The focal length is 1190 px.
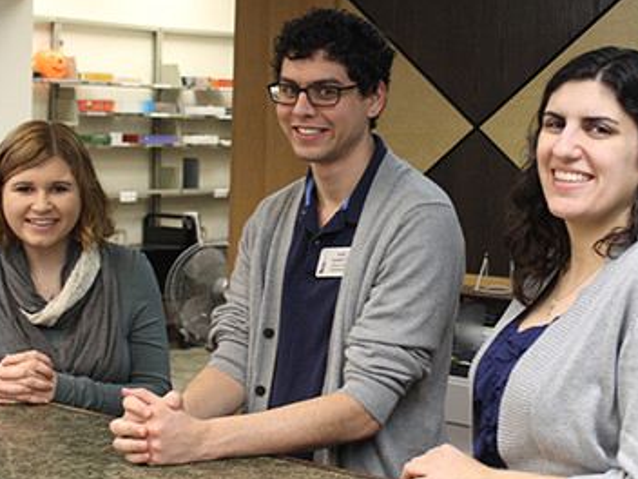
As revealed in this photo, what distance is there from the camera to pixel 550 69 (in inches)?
173

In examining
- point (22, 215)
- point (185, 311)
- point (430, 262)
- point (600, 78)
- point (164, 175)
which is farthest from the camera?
point (164, 175)

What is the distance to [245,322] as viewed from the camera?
92.9 inches

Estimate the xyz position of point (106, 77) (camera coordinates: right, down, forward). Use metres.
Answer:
(-1.67, -1.28, 9.44)

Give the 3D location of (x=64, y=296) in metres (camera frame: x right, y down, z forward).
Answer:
(-0.52, 0.12, 2.47)

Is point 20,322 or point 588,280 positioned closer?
point 588,280

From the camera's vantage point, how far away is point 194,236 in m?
9.36

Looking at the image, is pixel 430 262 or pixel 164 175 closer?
pixel 430 262

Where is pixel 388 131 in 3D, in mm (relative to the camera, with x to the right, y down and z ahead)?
(287, -443, 4868)

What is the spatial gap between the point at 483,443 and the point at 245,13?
145 inches

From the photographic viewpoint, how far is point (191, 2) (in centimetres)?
1031

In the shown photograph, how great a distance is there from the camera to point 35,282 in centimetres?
254

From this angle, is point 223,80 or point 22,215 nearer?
point 22,215

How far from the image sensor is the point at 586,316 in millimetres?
1609

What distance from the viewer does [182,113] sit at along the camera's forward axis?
10026 mm

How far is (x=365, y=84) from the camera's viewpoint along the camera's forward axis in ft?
7.16

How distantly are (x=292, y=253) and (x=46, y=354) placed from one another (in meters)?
0.60

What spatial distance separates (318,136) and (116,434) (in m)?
0.63

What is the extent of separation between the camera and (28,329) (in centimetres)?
251

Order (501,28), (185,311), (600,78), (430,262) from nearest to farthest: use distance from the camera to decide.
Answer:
(600,78), (430,262), (501,28), (185,311)

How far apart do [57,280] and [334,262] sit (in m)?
0.68

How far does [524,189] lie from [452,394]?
8.91ft

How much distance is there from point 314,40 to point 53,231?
2.36 ft
